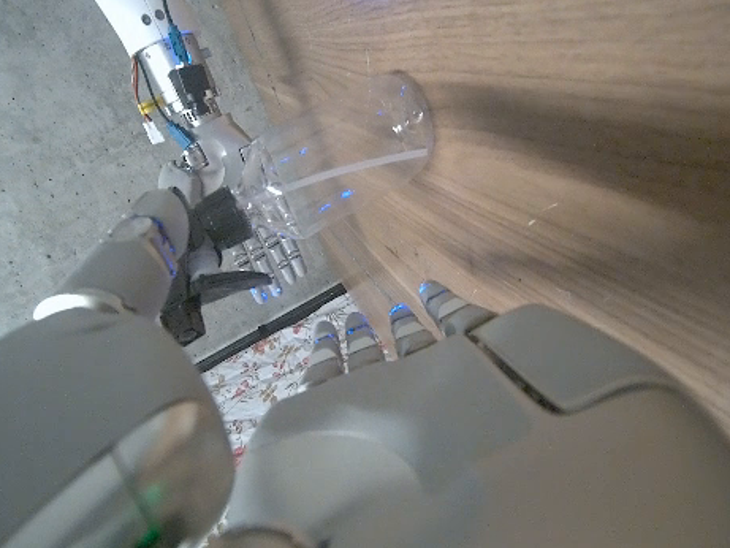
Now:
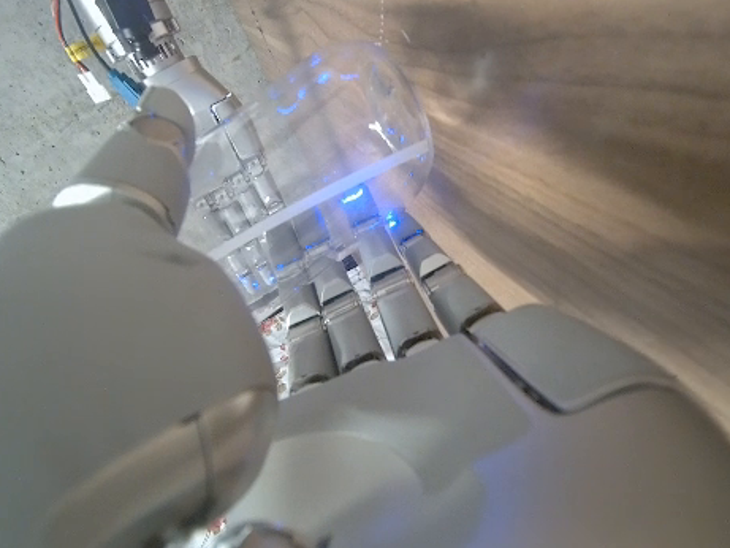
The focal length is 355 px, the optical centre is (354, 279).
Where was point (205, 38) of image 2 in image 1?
[223, 92]
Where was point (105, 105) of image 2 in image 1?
[134, 143]
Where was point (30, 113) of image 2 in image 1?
[67, 146]
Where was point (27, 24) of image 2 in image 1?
[76, 75]
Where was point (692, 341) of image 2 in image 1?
[518, 253]
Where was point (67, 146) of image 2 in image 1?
[94, 175]
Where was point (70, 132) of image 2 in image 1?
[99, 163]
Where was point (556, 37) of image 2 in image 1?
[447, 107]
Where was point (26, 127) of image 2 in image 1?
[61, 157]
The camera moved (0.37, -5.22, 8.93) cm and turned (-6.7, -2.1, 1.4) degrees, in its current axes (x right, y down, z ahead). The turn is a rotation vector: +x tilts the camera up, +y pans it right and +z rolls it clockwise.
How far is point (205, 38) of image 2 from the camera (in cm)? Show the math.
Same point in image 1: (223, 92)
Lens distortion: small, but non-square pixels can throw off triangulation
Estimated depth ≈ 68.4 cm
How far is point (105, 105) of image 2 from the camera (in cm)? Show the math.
Same point in image 1: (134, 143)
Lens distortion: small, but non-square pixels can throw off triangulation
Estimated depth ≈ 67.8 cm
